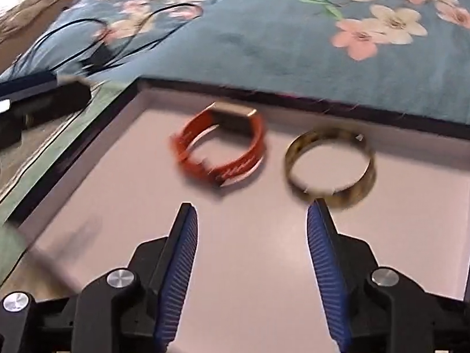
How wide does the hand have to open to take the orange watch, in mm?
~68 mm.
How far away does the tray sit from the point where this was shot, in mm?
~168 mm.
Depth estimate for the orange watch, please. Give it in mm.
~266 mm.
